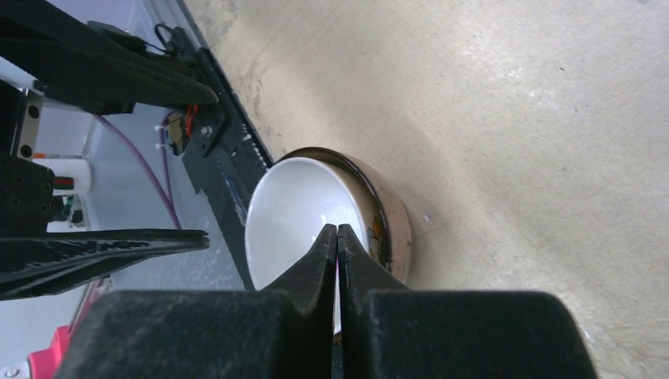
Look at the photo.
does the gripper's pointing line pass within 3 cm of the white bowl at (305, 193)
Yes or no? no
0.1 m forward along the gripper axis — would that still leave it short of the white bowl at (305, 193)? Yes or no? no
